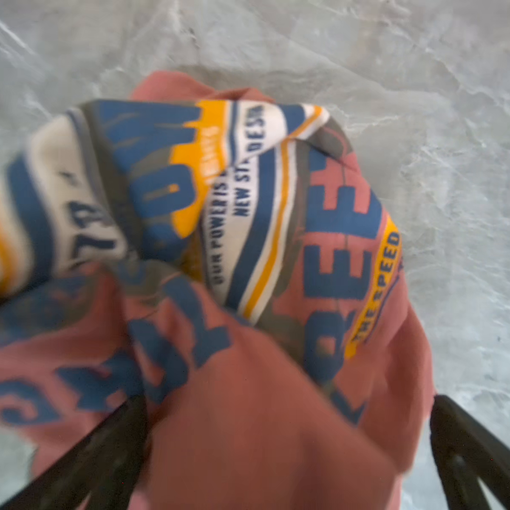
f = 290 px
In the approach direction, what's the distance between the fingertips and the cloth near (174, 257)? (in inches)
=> 0.9
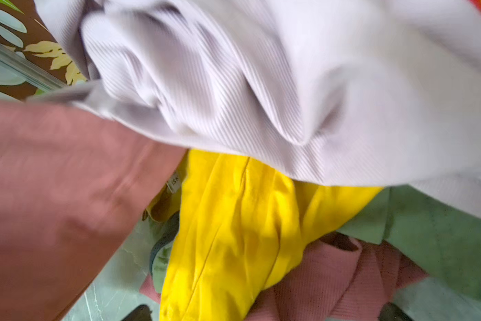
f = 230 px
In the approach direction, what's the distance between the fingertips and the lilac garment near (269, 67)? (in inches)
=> 1.5
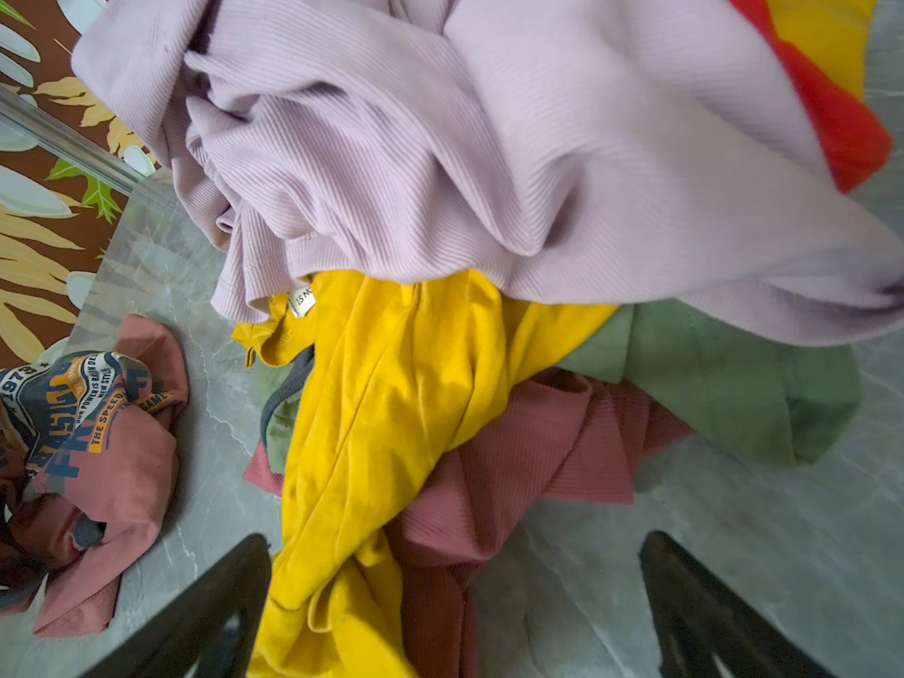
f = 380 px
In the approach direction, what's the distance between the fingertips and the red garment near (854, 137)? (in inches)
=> 2.2
